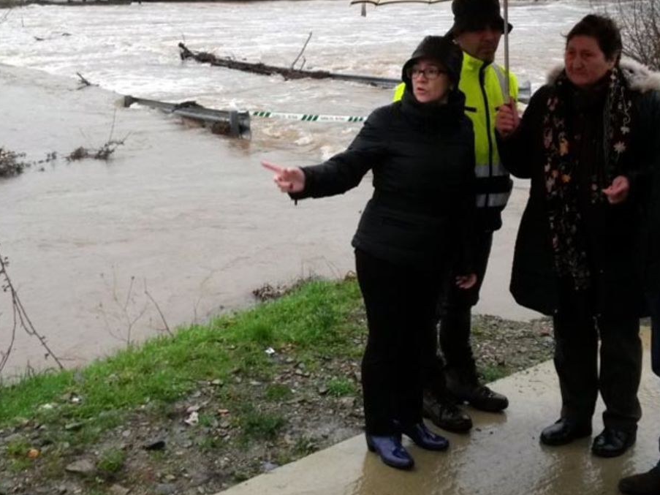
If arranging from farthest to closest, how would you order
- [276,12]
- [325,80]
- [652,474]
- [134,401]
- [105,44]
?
[276,12] > [105,44] > [325,80] > [134,401] > [652,474]

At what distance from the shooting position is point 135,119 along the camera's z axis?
71.3 ft

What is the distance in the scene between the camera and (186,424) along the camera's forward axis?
4435mm

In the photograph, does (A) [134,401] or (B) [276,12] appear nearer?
(A) [134,401]

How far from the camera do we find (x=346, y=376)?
506 cm

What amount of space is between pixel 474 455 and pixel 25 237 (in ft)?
30.0

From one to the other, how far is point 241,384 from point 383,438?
1.08m

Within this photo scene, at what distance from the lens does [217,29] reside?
46.6 m

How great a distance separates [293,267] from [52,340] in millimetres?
2982

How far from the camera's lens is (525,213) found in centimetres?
408

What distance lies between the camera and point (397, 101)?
387 cm

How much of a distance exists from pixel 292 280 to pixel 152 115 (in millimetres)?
13324

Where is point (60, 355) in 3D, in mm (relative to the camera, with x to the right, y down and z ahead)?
(-2260, 907, 8045)

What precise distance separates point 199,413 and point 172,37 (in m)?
39.3

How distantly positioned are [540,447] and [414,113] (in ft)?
5.23

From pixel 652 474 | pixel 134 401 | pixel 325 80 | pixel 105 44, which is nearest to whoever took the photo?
pixel 652 474

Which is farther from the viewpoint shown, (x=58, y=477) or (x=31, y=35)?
(x=31, y=35)

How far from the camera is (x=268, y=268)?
10.7 metres

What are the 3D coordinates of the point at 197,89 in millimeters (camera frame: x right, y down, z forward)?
(-3767, -4498, 27237)

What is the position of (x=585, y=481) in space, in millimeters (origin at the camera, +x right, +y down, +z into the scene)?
(1045, 958, 3884)

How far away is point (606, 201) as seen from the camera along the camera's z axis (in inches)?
146

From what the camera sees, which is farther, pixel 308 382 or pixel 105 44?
pixel 105 44

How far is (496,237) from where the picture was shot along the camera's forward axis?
10.9 metres
